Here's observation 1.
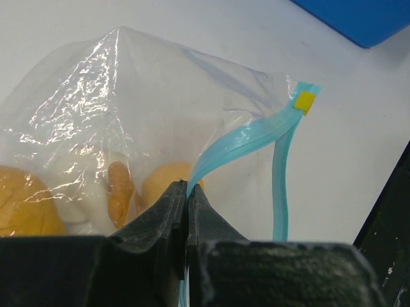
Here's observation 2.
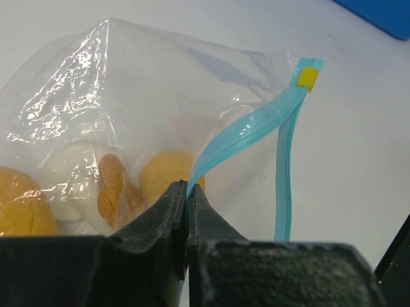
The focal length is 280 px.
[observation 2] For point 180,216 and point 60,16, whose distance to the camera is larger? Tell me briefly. Point 60,16 is the farther one.
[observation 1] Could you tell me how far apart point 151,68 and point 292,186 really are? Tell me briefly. Best guess: 0.212 meters.
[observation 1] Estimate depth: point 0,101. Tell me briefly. Roughly 0.269 meters.
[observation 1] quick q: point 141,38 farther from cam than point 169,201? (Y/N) Y.
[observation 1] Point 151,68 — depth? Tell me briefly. Point 151,68 sits about 0.315 meters away.
